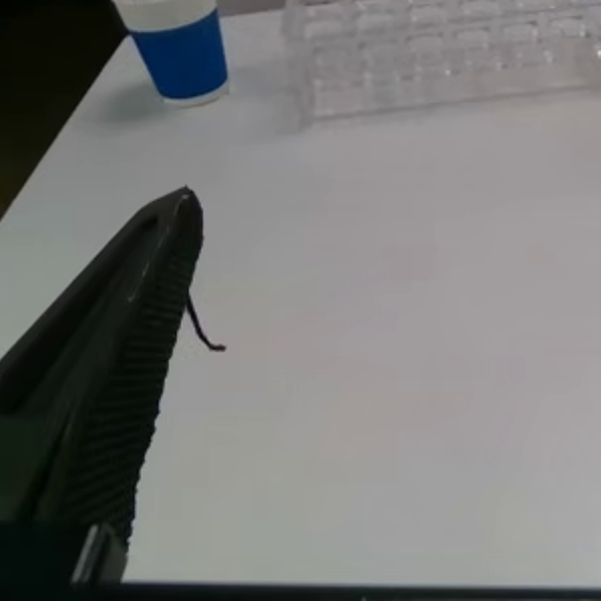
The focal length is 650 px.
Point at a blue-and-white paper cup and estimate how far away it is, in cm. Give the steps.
Position in the image: (171, 25)
Edges: (137, 47), (221, 34)
Span in pixels = sqrt((221 - 137)^2 + (47 - 34)^2) = 85 px
True span ≈ 6.3 cm
Depth = focal length * true span / span in pixels = 650 * 6.3 / 85 = 48.2 cm
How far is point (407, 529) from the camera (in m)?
0.248
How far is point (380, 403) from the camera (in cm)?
29.3
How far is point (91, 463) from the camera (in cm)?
7.6
